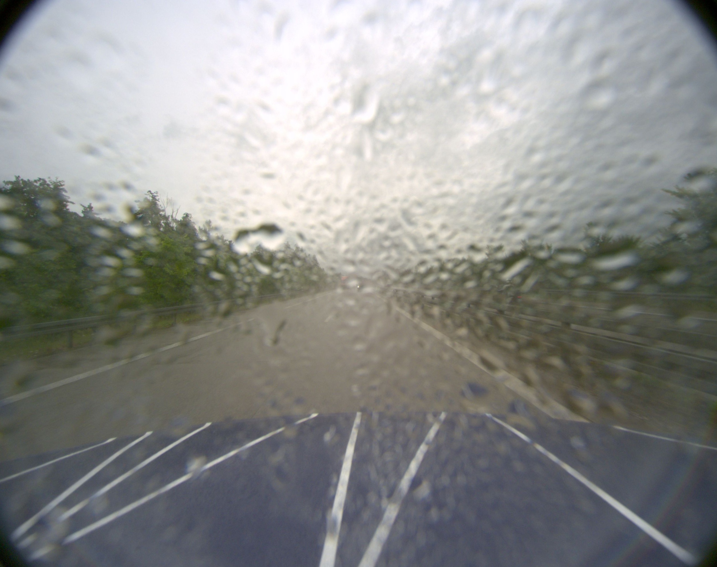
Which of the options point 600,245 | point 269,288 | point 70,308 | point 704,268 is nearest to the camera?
point 70,308

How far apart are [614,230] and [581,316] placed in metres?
18.1

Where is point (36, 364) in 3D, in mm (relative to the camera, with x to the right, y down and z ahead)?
(-7764, 1878, 6043)

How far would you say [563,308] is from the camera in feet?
29.4

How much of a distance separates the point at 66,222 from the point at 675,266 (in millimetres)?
31796

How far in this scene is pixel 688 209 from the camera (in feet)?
46.0

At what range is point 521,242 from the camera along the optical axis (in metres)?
28.6

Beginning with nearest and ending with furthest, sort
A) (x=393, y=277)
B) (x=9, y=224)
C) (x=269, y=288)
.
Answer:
(x=393, y=277)
(x=9, y=224)
(x=269, y=288)

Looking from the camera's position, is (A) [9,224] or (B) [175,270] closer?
(A) [9,224]

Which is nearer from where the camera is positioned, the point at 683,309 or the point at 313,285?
the point at 683,309

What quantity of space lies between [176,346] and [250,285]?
18456 millimetres

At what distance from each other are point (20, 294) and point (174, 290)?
29.0 feet

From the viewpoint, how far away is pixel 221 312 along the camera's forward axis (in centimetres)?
1580

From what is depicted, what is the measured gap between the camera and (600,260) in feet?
66.9

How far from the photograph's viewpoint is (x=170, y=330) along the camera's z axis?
10.3m

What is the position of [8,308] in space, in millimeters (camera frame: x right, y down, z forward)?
(-11100, 680, 7954)

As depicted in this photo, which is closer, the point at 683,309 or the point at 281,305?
the point at 683,309

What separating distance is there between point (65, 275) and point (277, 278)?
789 inches

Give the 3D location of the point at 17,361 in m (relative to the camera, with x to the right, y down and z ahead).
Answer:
(-8.22, 1.79, 6.04)

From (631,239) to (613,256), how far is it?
146 cm

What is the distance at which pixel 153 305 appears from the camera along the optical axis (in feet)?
44.2

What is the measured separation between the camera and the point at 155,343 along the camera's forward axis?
7.77 meters

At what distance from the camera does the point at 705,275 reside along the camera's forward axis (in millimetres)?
14148
